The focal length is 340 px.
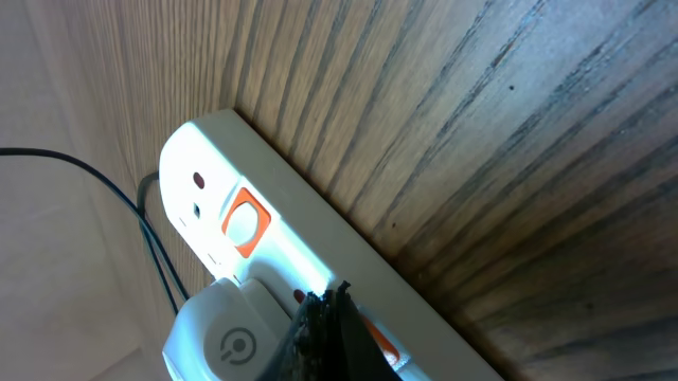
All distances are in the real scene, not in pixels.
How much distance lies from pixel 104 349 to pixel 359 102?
3.690 feet

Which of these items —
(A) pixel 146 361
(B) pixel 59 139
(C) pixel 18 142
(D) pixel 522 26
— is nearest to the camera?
(D) pixel 522 26

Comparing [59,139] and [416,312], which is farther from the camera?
[59,139]

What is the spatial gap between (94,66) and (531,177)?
27.1 centimetres

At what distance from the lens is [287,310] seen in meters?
0.11

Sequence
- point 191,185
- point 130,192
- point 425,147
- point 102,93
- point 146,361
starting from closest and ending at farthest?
point 425,147
point 191,185
point 102,93
point 130,192
point 146,361

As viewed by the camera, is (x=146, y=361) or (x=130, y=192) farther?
(x=146, y=361)

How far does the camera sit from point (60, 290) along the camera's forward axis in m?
0.59

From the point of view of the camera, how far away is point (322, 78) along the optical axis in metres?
0.10

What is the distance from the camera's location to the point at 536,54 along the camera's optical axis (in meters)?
0.06

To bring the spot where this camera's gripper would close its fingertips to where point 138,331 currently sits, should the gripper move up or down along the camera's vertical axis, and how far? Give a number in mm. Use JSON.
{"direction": "down", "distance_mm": 303}

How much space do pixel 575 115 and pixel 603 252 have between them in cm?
2.8

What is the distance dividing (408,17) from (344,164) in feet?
0.15

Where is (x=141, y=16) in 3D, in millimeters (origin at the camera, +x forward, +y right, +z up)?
(158, -90, 80)

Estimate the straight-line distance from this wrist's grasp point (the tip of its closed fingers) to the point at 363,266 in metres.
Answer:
0.02

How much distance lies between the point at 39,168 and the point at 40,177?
1.5cm

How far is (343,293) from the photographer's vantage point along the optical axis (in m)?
0.09

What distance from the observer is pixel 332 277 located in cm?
10.0

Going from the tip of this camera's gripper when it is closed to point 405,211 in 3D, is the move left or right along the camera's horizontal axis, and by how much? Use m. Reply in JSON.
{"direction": "right", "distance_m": 0.020}

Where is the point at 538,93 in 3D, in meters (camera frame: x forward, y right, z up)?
(0.063, 0.038, 0.018)

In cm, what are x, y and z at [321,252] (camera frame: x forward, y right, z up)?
(10.3, -0.4, -1.9)

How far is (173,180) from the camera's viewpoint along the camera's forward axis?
137mm

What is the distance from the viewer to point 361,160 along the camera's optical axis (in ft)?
0.33

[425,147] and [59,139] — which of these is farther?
[59,139]

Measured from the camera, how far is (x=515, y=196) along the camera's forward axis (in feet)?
0.24

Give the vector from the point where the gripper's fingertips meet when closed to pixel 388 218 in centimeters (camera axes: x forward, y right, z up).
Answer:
(0.8, 1.6, 2.6)

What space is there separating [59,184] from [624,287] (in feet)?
1.80
